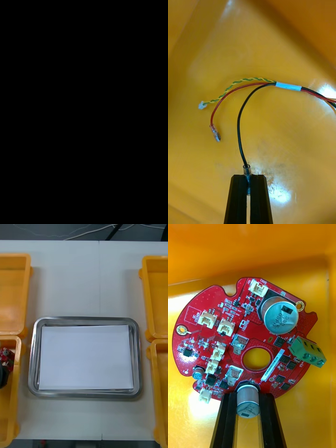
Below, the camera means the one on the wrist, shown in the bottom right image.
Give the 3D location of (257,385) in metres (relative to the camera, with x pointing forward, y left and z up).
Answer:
(0.102, -0.006, -0.039)

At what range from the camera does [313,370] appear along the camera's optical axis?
10.6cm

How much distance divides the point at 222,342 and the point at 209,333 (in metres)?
0.01

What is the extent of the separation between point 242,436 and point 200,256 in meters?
0.15

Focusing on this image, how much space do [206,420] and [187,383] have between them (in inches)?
1.52

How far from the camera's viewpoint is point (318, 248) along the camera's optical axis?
85 mm

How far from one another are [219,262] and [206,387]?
0.287 feet

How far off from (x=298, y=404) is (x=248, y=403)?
0.167ft

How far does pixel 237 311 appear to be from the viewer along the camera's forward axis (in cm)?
8.4

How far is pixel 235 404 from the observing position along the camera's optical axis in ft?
0.29

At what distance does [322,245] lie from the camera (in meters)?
0.08

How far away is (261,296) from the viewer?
0.08m

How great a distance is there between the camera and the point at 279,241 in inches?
3.22

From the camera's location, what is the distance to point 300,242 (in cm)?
8.2

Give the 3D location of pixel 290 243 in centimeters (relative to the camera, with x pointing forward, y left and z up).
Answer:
(8.2, -2.5, 5.4)

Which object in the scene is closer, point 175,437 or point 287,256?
point 287,256

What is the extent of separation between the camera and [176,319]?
97mm

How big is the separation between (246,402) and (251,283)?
2.93 inches

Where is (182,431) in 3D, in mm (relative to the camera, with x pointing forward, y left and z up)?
(121, 59, -88)

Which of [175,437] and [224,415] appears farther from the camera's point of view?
[175,437]
